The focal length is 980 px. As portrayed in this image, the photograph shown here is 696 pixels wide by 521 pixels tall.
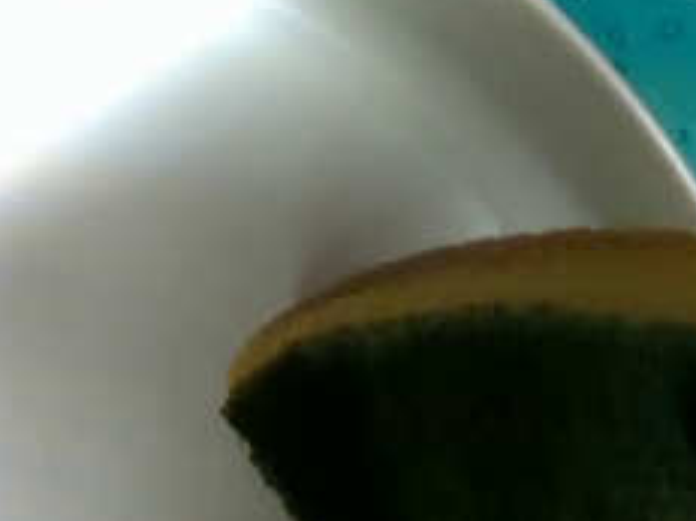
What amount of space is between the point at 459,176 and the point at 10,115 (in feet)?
0.162

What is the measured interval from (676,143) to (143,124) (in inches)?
2.45

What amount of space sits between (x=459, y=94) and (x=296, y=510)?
0.169ft

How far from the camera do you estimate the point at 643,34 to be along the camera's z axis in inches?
4.60

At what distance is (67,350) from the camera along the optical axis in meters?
0.118

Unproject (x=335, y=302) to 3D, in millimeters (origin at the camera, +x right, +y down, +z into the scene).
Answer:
(-1, 5, 113)

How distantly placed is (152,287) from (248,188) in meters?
0.016

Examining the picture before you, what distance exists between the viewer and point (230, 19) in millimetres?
116

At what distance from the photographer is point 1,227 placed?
118 mm

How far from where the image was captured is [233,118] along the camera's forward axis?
117 millimetres

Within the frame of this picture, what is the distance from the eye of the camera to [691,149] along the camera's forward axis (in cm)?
11.7

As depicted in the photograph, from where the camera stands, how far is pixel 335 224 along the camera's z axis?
11.7 centimetres

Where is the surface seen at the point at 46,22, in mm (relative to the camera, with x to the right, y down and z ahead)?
(-31, -25, 116)

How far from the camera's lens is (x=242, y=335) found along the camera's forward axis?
11.7 centimetres

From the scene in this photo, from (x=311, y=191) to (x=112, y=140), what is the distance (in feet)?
0.073

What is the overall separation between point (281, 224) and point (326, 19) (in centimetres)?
2.4

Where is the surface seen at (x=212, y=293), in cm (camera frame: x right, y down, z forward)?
(-1.5, 0.4, 11.7)

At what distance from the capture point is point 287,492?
11.5 cm
